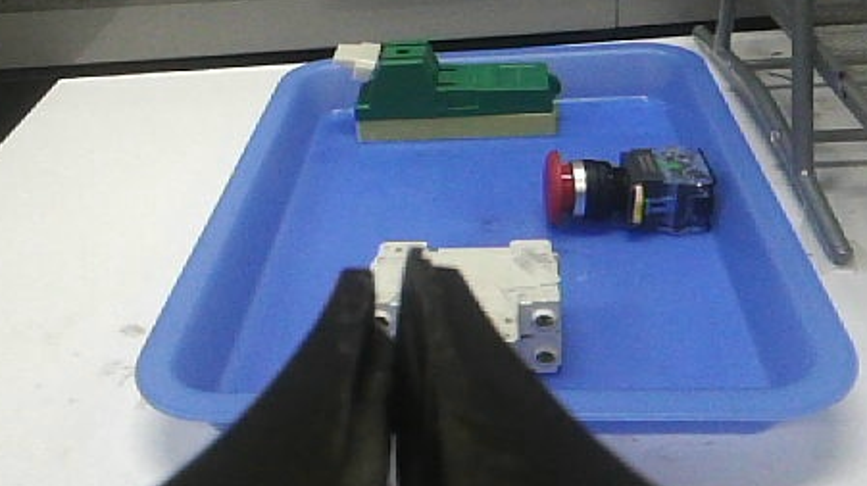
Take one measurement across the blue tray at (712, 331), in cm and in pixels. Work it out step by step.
True span ≈ 25.8 cm
Opposite edges: (200, 237), (794, 237)
Span in pixels = 794 − 200 = 594 px
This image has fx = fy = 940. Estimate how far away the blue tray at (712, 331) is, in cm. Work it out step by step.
Depth = focal length × true span ÷ span in pixels = 940 × 25.8 ÷ 594 = 40.8 cm
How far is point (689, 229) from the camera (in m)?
0.450
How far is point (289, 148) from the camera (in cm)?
53.9
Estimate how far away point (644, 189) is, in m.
0.443
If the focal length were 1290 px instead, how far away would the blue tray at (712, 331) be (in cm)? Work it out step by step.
Depth = focal length × true span ÷ span in pixels = 1290 × 25.8 ÷ 594 = 56.0 cm
